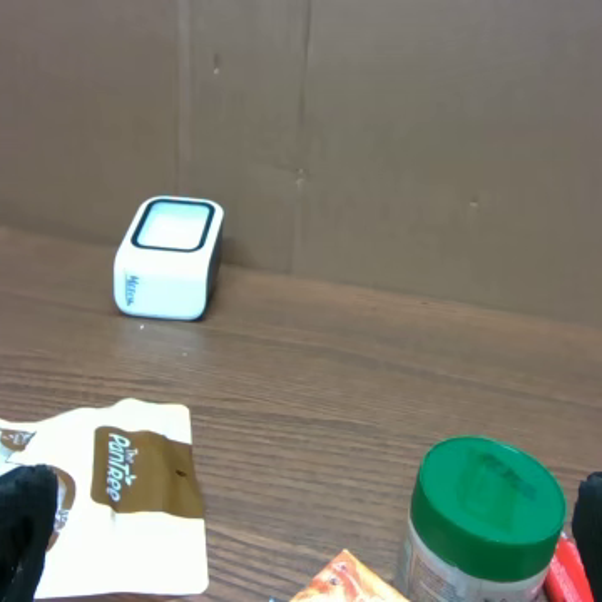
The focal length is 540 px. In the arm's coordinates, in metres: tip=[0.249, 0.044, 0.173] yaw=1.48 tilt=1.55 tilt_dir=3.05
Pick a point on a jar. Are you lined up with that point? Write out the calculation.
Jar: at (487, 495)
Where the gripper would land if lowered vertically: below the picture
Error right in the picture ≈ 0.085 m
Error up in the picture ≈ 0.111 m
Picture right, in the arm's axes = (cos(yaw), sin(yaw)) = (cos(1.48), sin(1.48)) = (0.091, 0.996)
Picture up, in the arm's axes = (-sin(yaw), cos(yaw)) = (-0.996, 0.091)
Move = error right * picture right + error up * picture up = 0.085 * (0.091, 0.996) + 0.111 * (-0.996, 0.091) = (-0.103, 0.095) m
New position = tip + move = (0.249, 0.044) + (-0.103, 0.095) = (0.146, 0.139) m
Distance to move = sqrt((-0.103)^2 + 0.095^2) = 0.140 m
Lined up (within 0.02 m)? 0.140 >= 0.02, so no
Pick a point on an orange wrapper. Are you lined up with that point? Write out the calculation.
Orange wrapper: at (353, 576)
Where the gripper would land if lowered vertically: below the picture
Error right in the picture ≈ 0.031 m
Error up in the picture ≈ 0.107 m
Picture right, in the arm's axes = (cos(yaw), sin(yaw)) = (cos(1.48), sin(1.48)) = (0.091, 0.996)
Picture up, in the arm's axes = (-sin(yaw), cos(yaw)) = (-0.996, 0.091)
Move = error right * picture right + error up * picture up = 0.031 * (0.091, 0.996) + 0.107 * (-0.996, 0.091) = (-0.104, 0.041) m
New position = tip + move = (0.249, 0.044) + (-0.104, 0.041) = (0.145, 0.085) m
Distance to move = sqrt((-0.104)^2 + 0.041^2) = 0.112 m
Lined up (within 0.02 m)? 0.112 >= 0.02, so no
